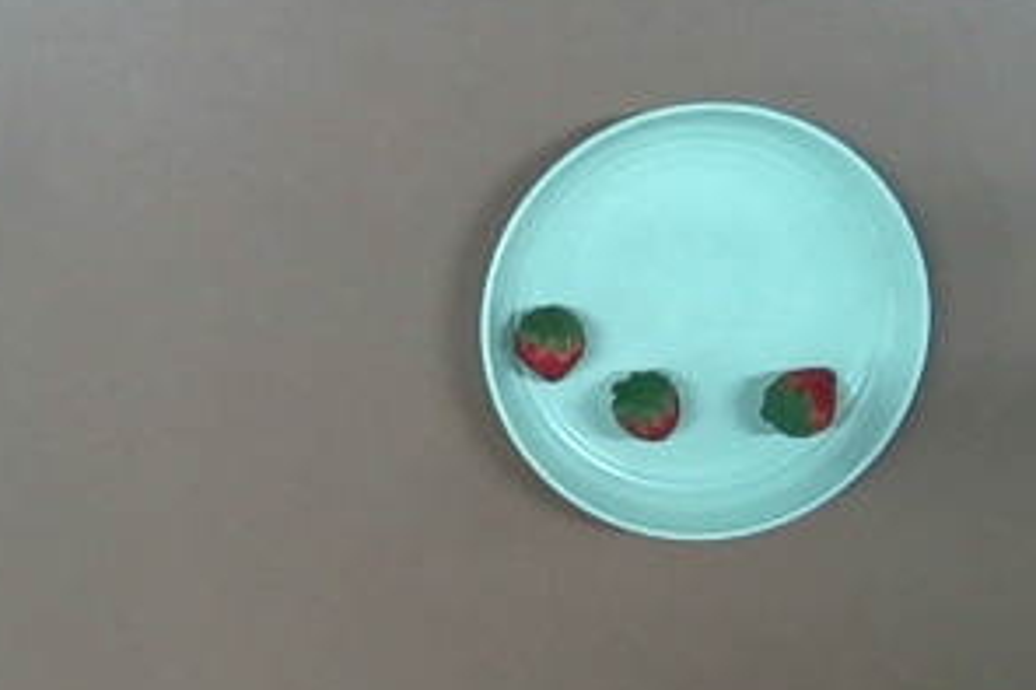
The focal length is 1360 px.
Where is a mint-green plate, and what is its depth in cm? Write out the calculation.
Location: (722, 243)
Edge pixels: (481, 320), (929, 320)
Size in the image = 929 − 481 = 448 px
Real size ≈ 19.9 cm
Depth = focal length × real size / size in the image = 1360 × 19.9 / 448 = 60.4 cm
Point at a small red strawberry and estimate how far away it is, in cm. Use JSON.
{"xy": [642, 401], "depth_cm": 61.1}
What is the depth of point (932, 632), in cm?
65.2
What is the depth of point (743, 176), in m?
0.610
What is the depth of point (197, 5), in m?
0.614
